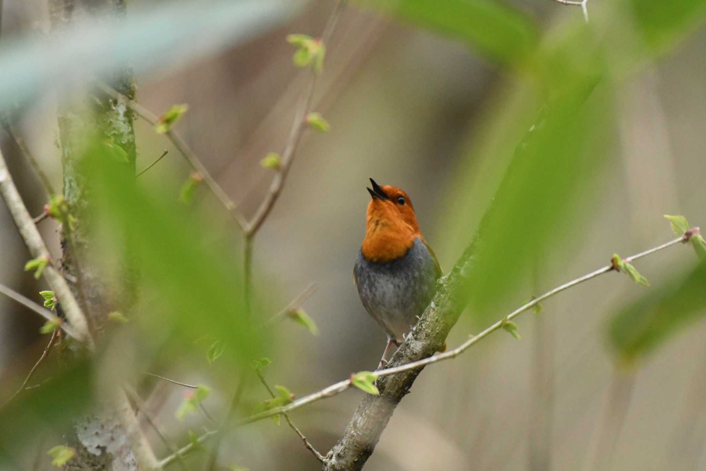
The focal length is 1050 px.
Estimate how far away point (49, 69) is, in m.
0.319
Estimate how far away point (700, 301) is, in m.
0.338
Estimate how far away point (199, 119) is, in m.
0.837
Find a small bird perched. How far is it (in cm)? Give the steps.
Location: (394, 265)
Opposite edges: (384, 365), (390, 186)
Span in pixels = sqrt((390 - 384)**2 + (365 - 186)**2) = 179 px
Real span ~ 11.5 cm
Distance = focal length * real span / span in pixels = 1050 * 11.5 / 179 = 67.5 cm
